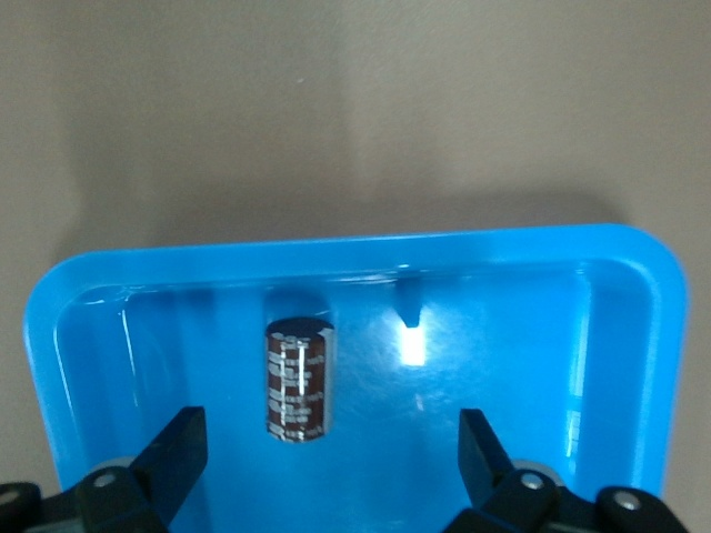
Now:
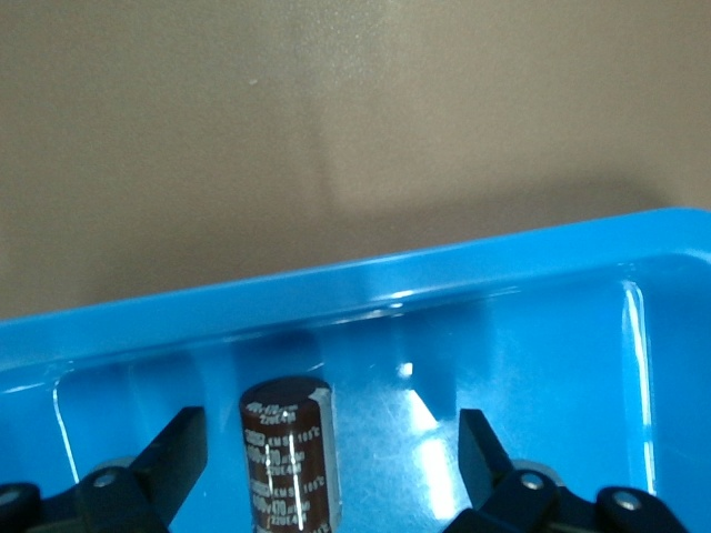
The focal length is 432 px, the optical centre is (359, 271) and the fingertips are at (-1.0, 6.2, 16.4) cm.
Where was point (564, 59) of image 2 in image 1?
[554, 89]
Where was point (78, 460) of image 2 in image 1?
[137, 358]
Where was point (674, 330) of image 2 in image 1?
[613, 321]
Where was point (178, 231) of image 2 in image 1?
[227, 194]
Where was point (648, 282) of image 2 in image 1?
[596, 278]
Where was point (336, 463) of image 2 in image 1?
[333, 385]
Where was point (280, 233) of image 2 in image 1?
[307, 205]
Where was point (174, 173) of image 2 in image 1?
[229, 147]
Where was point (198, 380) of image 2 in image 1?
[234, 310]
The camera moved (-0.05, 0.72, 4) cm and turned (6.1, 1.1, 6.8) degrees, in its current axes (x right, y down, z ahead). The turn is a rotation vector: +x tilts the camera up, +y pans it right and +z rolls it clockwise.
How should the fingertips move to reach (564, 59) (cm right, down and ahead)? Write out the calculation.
In image 1: (554, 89)
Lens distortion: small
Without the rotation = (554, 89) rotated by (-6.1, -1.1, -6.8) degrees = (517, 122)
Parallax in y = 122 - 59 = 63 px
Pixels from centre = 122 - 271 = -149 px
Depth = (focal length × move down - pixels from centre × move ahead) / parallax = (432 × 0.72 - (-149) × 4) / 63 = (311.04 - (-596)) / 63 = 907.04 / 63 = 14.4 cm
Right of the camera = (x - centre x) × depth / focal length = (564 - 359) × 14.4 / 432 = 6.8 cm
Down from the camera = (y - centre y) × depth / focal length = (59 - 271) × 14.4 / 432 = -7.1 cm
From the fingertips = (right, down, depth) - fingertips = (6.8, -7.1, 14.4) - (-1.0, 6.2, 16.4) = (7.8, -13.3, -2.0) cm
If I closed now, would that point be between the fingertips? no
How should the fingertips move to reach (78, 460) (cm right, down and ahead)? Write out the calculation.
In image 1: (137, 358)
Lens distortion: small
Without the rotation = (137, 358) rotated by (-6.1, -1.1, -6.8) degrees = (134, 436)
Parallax in x = 134 - 78 = 56 px
Pixels from centre = 134 - 359 = -225 px
Depth = (focal length × move right - pixels from centre × move ahead) / parallax = (432 × (-0.05) - (-225) × 4) / 56 = (-21.6 - (-900)) / 56 = 878.4 / 56 = 15.7 cm
Right of the camera ≈ -10.3 cm
Down from the camera ≈ 7.0 cm
From the fingertips = (right, down, depth) - fingertips = (-10.3, 7.0, 15.7) - (-1.0, 6.2, 16.4) = (-9.3, 0.8, -0.7) cm
If I closed now, would that point be between the fingertips? no
